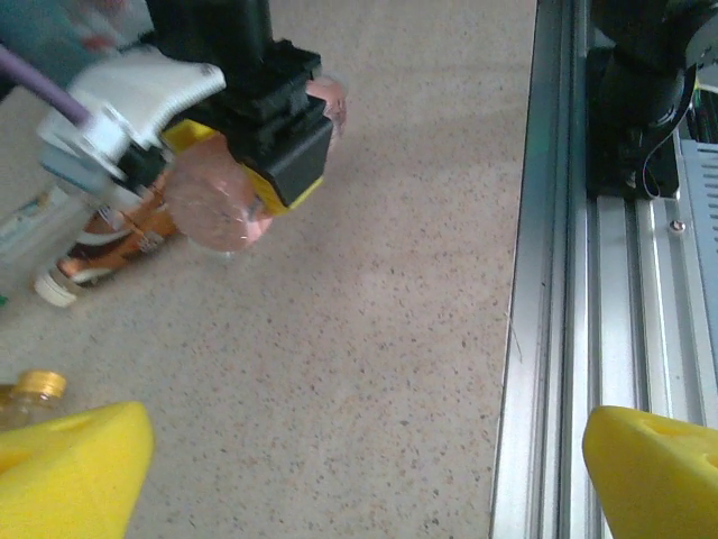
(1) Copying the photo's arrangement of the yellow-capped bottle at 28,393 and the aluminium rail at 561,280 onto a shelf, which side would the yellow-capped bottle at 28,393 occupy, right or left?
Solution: left
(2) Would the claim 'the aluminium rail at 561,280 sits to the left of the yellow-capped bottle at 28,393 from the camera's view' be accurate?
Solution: no
